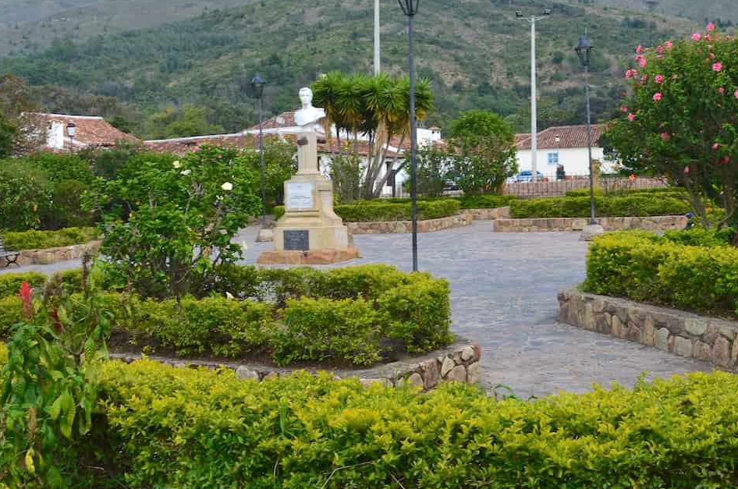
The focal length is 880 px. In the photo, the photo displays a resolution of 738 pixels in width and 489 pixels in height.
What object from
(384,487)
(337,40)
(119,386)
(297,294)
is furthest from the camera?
(337,40)

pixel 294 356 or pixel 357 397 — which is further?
pixel 294 356

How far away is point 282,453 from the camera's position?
324 centimetres

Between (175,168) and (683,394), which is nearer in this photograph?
(683,394)

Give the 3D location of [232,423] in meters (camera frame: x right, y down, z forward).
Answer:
(-0.51, 0.67, 3.33)

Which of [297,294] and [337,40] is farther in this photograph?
[337,40]

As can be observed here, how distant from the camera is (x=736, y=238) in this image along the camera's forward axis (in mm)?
11651

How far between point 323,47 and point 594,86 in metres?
21.8

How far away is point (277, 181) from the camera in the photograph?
30665mm

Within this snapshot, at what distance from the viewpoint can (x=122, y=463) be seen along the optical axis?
12.1 ft

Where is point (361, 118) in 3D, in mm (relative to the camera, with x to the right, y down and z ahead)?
(-219, -3848, 26815)

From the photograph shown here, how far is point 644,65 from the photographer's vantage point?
36.8 feet

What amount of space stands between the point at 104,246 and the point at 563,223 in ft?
59.7

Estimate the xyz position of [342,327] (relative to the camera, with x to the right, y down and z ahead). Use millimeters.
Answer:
(-176, 563, 6028)

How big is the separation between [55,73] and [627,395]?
246 feet

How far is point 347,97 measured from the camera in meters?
26.1

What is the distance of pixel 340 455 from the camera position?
3142 millimetres

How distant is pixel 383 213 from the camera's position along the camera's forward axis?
25.5m

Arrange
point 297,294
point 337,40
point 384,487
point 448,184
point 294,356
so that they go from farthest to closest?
point 337,40
point 448,184
point 297,294
point 294,356
point 384,487

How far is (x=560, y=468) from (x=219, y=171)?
5.25 m

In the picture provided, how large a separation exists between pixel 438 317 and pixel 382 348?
505 millimetres

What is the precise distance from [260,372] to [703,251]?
4.10 metres

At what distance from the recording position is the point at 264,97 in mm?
67161
